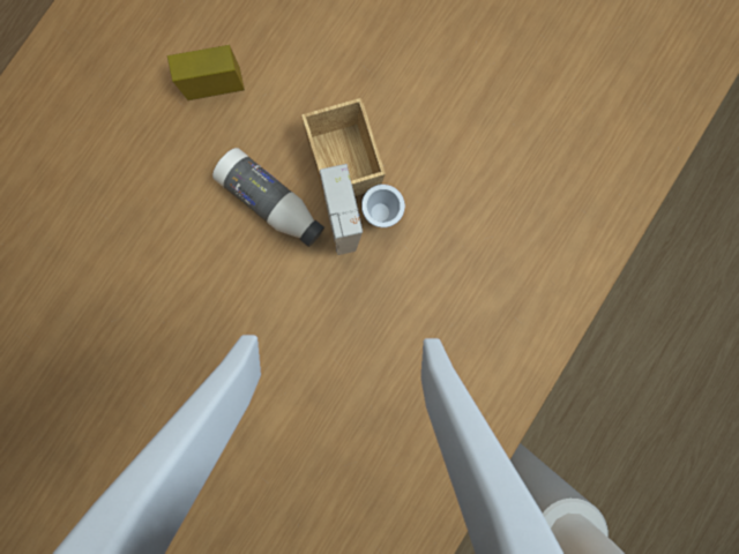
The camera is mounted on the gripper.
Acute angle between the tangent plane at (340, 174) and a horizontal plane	0 deg
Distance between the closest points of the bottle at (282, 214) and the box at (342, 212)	0.3 in
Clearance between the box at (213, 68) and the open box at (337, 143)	3.6 in
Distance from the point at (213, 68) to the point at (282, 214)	6.9 in
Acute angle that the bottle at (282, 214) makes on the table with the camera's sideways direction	39 deg
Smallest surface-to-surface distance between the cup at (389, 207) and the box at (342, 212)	0.6 in
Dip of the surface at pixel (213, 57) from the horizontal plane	0 deg
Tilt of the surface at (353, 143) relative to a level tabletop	0 deg
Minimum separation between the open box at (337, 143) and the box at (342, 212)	0.2 in
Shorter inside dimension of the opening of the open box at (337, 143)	2.3 in
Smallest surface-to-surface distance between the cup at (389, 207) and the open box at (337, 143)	0.2 in
